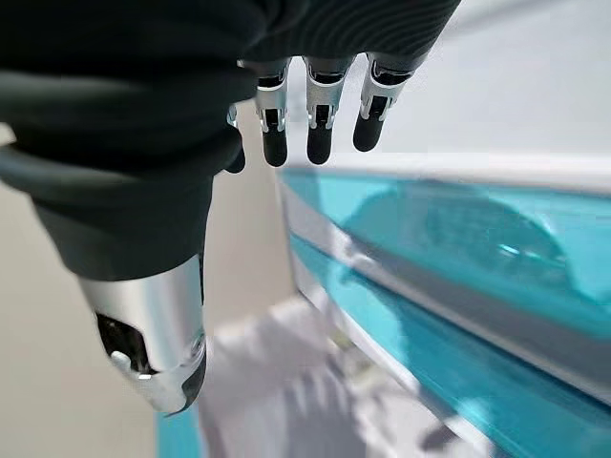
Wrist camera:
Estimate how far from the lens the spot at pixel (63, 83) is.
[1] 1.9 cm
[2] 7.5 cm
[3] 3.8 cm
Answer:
3
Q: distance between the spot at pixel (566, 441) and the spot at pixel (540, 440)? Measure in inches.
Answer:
0.4 in.
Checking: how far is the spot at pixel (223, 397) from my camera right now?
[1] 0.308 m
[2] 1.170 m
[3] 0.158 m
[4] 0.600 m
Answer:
1
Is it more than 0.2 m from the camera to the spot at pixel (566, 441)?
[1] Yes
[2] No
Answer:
2
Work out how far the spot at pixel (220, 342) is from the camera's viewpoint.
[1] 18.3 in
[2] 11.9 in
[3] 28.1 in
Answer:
2
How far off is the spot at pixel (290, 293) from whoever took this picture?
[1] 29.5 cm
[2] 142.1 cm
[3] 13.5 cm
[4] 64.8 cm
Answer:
4
